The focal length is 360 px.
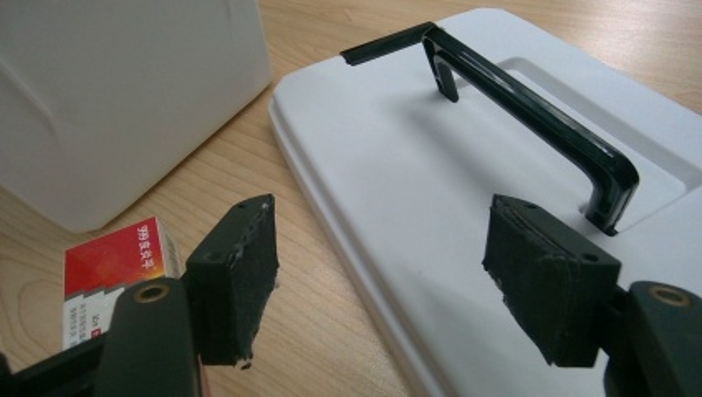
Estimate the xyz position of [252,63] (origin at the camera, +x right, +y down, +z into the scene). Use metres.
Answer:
(-0.060, -0.084, 0.221)

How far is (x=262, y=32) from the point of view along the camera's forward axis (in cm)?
21.7

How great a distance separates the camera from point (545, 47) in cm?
21.2

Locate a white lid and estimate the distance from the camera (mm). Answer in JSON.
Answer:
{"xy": [398, 166], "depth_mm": 164}

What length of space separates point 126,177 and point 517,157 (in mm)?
189

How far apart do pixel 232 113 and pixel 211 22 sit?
0.183 ft

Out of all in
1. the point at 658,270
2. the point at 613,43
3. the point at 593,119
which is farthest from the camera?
the point at 613,43

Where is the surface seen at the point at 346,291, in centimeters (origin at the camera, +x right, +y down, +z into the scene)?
(-0.1, 4.1, 15.9)

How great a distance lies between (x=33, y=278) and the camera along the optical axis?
17.6 centimetres

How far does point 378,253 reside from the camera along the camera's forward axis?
0.14m

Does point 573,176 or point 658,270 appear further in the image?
point 573,176

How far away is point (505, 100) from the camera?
0.13m

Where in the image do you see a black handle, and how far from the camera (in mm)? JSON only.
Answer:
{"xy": [532, 108], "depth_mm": 125}

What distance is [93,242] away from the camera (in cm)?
15.6

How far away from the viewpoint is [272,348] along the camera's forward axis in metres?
0.15

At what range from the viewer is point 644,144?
0.544ft

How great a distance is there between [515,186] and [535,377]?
0.08 m

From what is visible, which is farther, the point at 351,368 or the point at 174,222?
the point at 174,222

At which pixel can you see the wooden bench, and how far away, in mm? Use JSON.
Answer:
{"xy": [240, 157], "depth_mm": 213}

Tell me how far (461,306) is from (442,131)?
0.09 m
